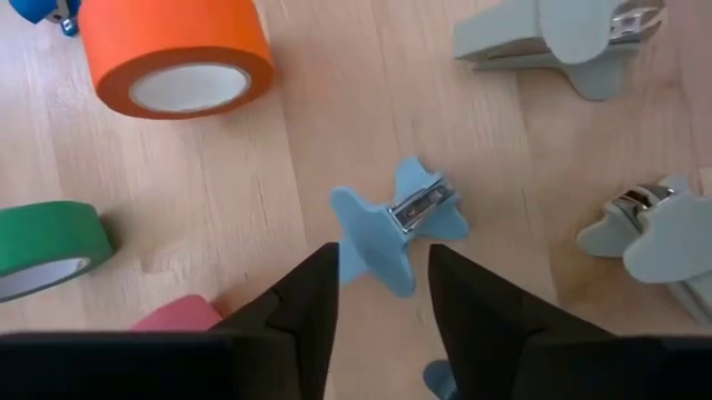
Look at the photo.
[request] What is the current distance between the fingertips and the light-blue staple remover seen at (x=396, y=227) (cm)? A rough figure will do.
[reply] That's about 1 cm.
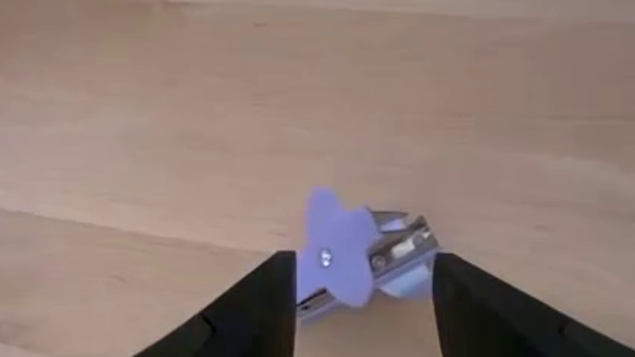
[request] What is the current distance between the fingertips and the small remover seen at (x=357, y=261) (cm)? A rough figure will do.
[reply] That's about 4 cm.
